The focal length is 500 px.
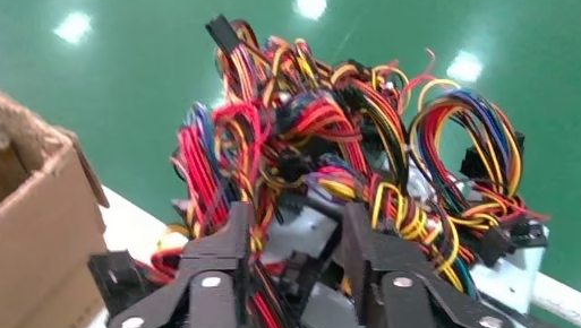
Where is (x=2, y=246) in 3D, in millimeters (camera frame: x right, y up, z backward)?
(-240, -68, -393)

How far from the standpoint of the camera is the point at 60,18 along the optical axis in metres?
2.102

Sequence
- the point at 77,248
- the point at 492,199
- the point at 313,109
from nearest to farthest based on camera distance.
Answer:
1. the point at 313,109
2. the point at 492,199
3. the point at 77,248

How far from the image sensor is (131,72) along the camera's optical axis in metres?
1.949

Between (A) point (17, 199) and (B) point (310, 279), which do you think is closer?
(B) point (310, 279)

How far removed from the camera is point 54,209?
0.436m

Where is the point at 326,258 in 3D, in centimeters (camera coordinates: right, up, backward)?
(2.4, -6.4, -32.9)

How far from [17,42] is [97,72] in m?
0.377

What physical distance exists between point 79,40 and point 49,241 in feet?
5.946

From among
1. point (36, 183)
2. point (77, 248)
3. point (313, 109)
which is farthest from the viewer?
point (77, 248)

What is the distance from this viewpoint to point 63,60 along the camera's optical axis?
6.401ft

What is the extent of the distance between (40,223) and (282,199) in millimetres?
234

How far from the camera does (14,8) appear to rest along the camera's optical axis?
2.104m

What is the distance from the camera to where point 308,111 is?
28.2cm

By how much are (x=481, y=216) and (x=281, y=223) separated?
0.133 metres

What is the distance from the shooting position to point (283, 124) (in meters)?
0.293

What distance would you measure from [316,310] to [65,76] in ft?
6.136

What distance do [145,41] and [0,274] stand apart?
5.956ft

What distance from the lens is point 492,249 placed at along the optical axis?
1.048 ft

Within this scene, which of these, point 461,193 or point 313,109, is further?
point 461,193

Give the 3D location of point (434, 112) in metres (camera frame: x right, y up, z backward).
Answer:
(0.098, 0.035, -0.348)

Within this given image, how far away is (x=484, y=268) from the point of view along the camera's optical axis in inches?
12.99
